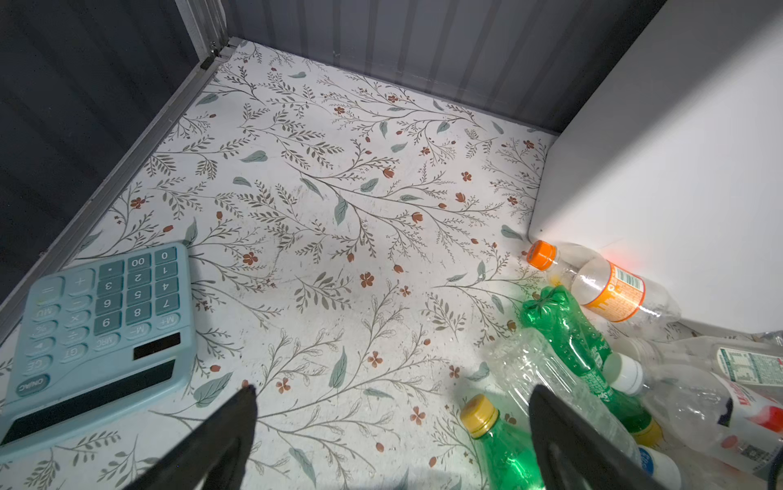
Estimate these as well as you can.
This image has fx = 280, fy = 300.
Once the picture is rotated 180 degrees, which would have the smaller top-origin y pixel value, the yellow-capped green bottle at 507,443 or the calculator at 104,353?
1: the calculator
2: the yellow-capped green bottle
2
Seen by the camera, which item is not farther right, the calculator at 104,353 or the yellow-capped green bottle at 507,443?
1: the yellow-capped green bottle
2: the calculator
2
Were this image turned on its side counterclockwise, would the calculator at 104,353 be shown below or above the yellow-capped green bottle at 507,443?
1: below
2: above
1
